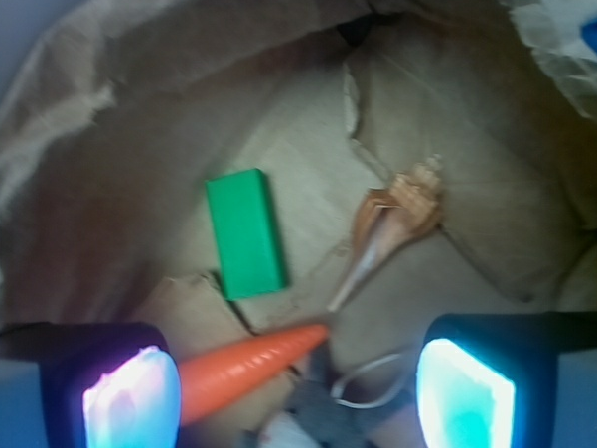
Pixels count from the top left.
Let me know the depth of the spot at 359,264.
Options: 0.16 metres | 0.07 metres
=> 0.16 metres
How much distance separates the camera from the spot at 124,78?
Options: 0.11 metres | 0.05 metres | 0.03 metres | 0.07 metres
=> 0.11 metres
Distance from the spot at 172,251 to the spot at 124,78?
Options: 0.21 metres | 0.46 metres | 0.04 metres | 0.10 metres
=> 0.10 metres
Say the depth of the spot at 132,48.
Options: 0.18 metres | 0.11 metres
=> 0.11 metres
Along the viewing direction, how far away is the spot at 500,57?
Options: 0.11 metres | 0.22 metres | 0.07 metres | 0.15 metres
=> 0.15 metres
